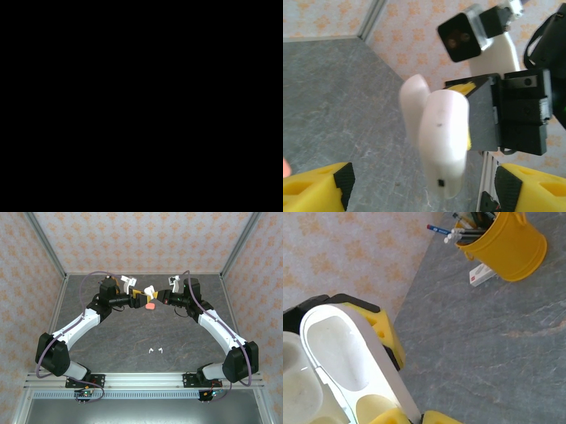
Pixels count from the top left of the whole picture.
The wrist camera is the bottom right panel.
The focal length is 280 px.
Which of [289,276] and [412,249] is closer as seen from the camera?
[289,276]

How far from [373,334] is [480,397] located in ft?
1.231

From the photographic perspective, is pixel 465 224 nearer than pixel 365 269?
Yes

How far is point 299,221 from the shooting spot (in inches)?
26.03

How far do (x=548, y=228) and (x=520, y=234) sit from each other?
0.083m

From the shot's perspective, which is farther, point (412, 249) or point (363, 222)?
point (412, 249)

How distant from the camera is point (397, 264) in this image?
0.806 metres

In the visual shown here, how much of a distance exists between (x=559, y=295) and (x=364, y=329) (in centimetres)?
37.1

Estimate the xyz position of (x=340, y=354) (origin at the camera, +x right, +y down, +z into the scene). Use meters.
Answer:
(-0.029, 0.012, 0.096)

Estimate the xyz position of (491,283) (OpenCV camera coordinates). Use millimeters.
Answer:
(121, -61, 508)

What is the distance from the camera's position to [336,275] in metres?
0.725

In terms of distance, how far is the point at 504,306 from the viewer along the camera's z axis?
1.523ft

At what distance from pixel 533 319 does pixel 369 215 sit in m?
0.529

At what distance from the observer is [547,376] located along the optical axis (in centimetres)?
35.9

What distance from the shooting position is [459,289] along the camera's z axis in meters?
0.577

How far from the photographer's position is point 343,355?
96 mm

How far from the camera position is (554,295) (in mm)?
399
